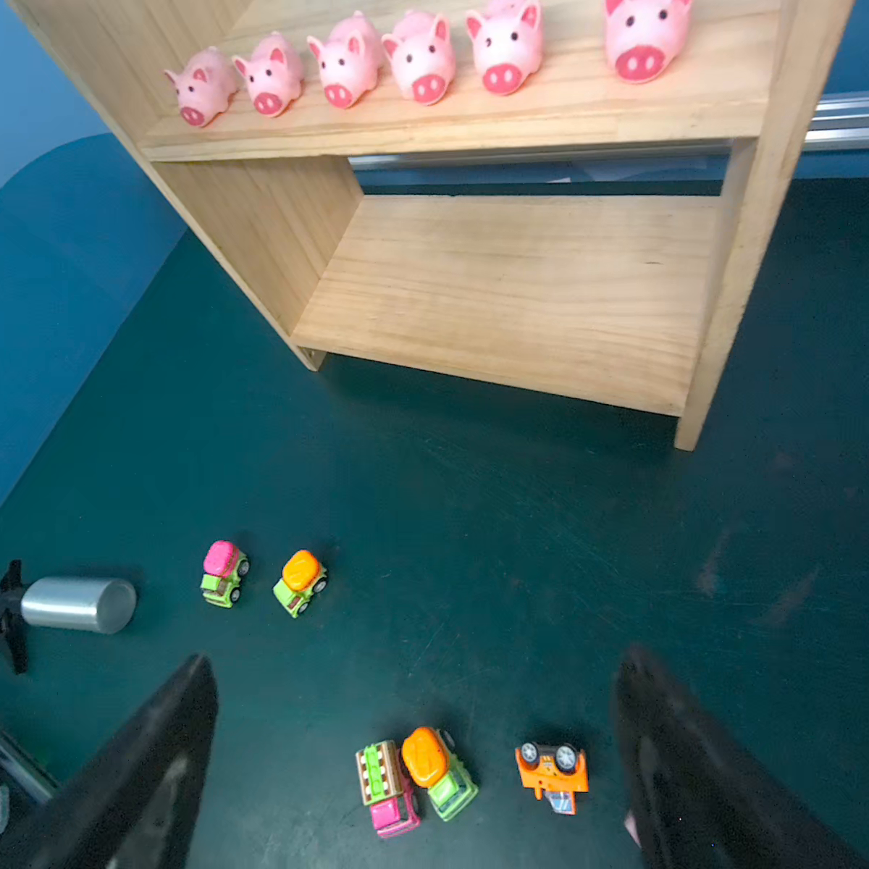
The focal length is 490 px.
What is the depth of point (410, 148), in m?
0.253
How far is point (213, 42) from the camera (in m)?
0.381
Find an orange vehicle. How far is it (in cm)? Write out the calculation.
Location: (550, 765)
Endpoints: (520, 776), (587, 781)
Size in the image = sqrt((587 - 520)**2 + (781 - 776)**2) = 67 px
True size ~ 4.0 cm
Depth = focal length * true size / size in the image = 490 * 4.0 / 67 = 29.3 cm
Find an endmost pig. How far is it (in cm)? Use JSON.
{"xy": [207, 85], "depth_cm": 30.7}
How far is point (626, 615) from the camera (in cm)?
35.7
